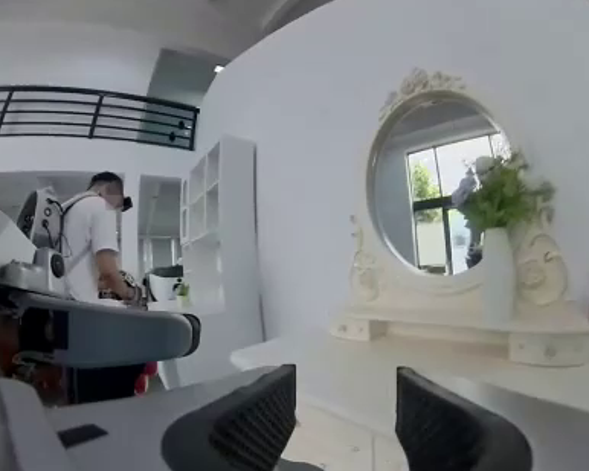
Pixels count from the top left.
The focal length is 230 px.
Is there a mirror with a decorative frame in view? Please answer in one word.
Yes
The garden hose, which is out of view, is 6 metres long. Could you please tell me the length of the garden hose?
6 metres
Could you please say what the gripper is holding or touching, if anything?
The gripper is empty and isn't touching anything.
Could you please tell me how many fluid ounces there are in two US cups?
There are 16 US fluid ounces in two US cups.
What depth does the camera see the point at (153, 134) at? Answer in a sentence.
The depth is 3.363 metres.
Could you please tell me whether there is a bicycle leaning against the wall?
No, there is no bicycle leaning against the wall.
